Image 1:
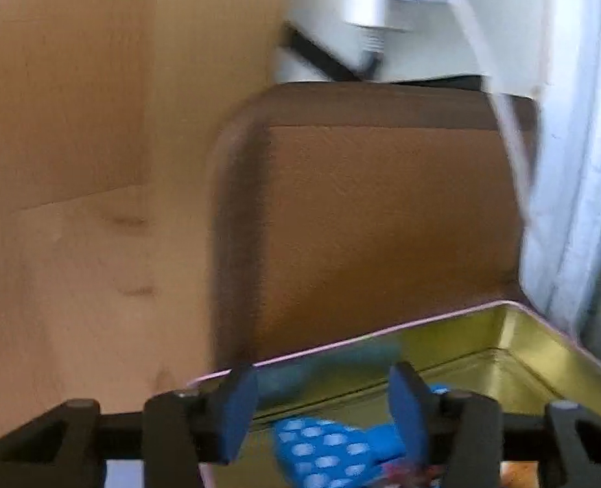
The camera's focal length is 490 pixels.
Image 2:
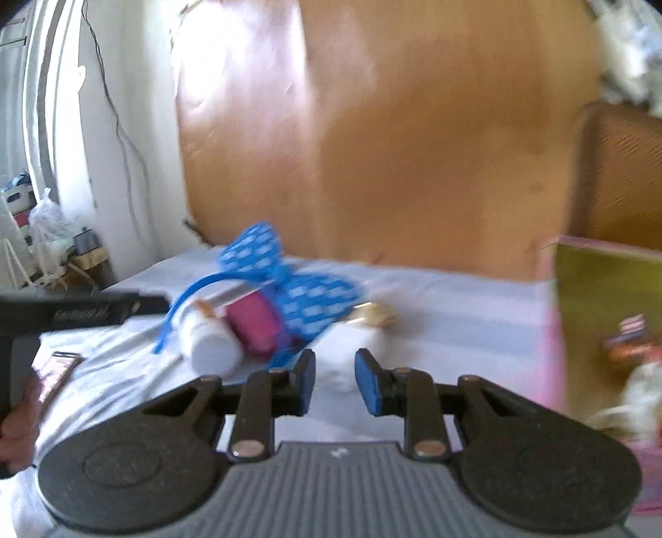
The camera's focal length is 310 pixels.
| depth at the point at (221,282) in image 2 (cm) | 47.1 |
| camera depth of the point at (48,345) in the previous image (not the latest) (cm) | 29.0 |
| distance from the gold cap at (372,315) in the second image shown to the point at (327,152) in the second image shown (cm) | 26.1 |
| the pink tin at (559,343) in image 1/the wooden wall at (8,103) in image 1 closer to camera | wooden wall |
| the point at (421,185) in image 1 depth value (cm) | 37.9 |
